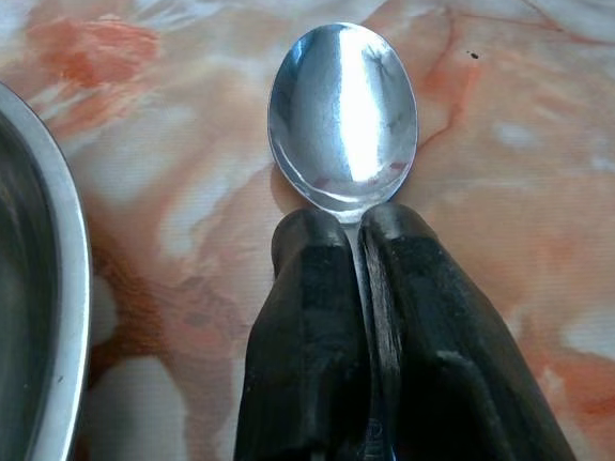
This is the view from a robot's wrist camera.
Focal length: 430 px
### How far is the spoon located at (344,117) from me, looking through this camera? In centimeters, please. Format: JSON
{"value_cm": 13.0}

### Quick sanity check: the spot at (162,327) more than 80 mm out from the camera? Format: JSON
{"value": true}

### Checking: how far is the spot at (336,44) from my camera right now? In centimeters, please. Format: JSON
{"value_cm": 13.0}

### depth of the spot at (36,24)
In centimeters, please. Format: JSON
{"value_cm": 17.0}

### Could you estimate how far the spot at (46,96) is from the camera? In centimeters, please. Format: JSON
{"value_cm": 14.5}

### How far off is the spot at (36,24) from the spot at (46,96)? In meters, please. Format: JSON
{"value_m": 0.049}

